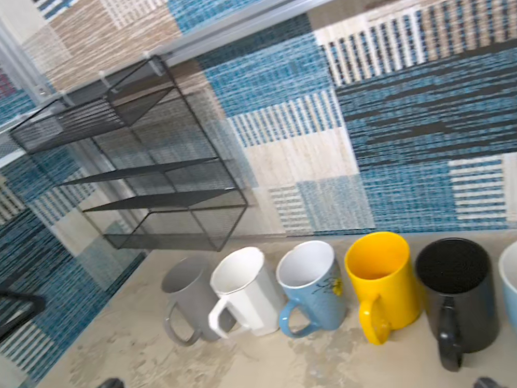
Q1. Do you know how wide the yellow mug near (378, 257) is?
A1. 7.1 centimetres

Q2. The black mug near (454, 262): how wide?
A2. 6.9 centimetres

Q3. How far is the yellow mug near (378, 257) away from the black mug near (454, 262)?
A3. 9.7 centimetres

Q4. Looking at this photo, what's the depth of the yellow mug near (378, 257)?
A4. 47.5 centimetres

